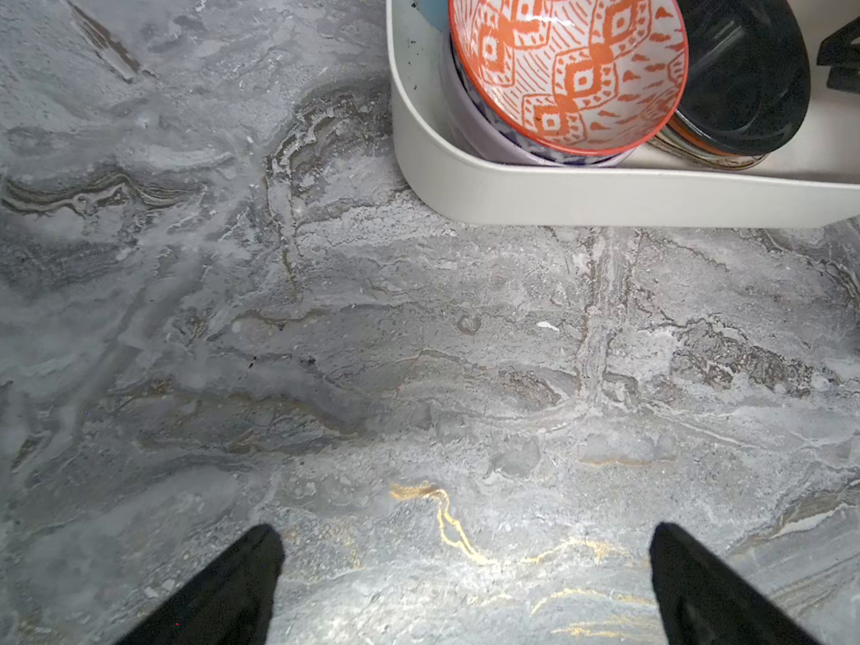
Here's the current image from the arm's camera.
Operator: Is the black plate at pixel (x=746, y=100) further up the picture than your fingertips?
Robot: yes
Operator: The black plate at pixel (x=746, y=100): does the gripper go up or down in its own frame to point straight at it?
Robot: up
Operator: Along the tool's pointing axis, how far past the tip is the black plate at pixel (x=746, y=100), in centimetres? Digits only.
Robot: 24.2
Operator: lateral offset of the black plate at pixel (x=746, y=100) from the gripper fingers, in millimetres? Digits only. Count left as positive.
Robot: -196
